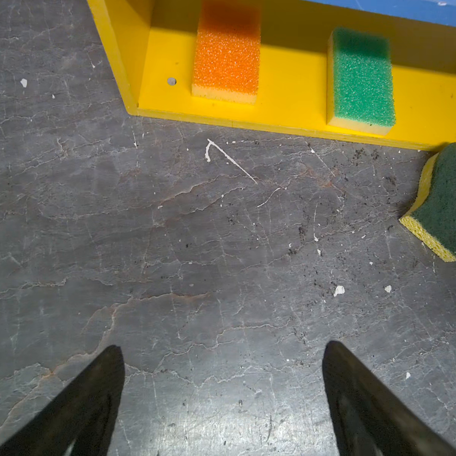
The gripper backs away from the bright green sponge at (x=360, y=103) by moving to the left.
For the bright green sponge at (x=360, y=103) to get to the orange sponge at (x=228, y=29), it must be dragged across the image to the left.
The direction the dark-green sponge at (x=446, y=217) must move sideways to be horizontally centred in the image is left.
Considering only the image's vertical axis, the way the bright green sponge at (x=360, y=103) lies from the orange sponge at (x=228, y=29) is down.
